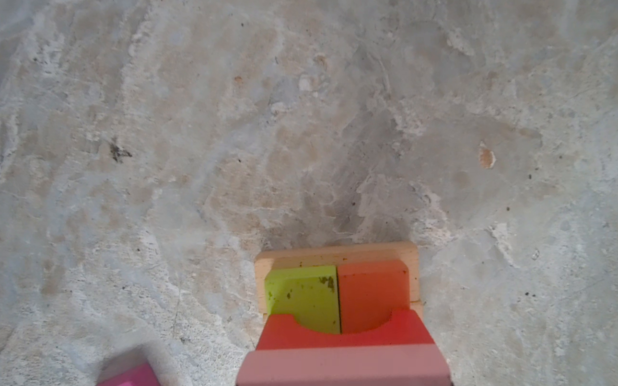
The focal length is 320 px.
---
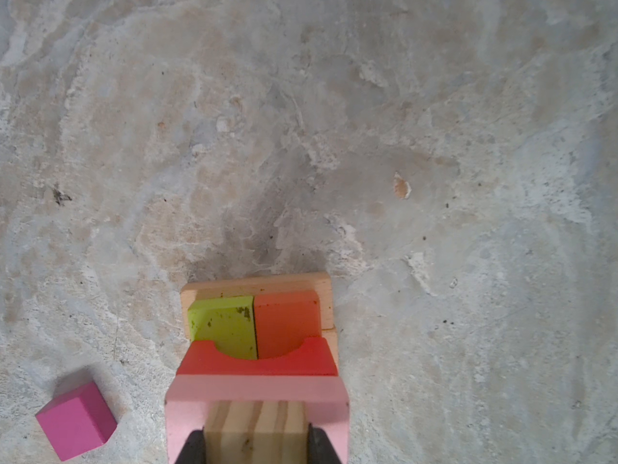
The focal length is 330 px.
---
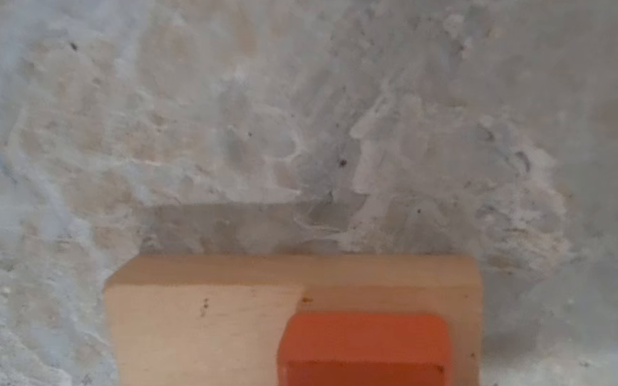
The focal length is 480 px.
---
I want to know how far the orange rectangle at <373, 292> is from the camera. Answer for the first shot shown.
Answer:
About 12.9 cm.
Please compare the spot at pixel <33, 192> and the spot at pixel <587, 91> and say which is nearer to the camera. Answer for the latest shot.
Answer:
The spot at pixel <587, 91>.
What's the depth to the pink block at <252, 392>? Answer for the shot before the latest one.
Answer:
About 10.3 cm.
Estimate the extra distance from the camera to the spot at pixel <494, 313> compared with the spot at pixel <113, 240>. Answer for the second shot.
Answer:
About 2.5 cm.
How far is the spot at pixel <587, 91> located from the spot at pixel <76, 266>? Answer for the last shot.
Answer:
About 11.6 cm.
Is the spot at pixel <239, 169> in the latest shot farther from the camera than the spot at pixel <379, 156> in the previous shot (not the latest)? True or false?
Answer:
False.
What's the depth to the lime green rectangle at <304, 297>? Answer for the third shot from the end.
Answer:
About 13.1 cm.
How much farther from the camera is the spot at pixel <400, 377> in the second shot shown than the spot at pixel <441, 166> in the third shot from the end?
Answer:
3.0 cm.
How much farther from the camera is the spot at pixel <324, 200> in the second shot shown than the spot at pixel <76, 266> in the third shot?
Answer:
5.2 cm.
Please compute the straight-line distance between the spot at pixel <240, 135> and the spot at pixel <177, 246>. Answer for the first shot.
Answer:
About 5.9 cm.
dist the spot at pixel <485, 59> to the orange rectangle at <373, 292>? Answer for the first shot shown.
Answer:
About 11.6 cm.
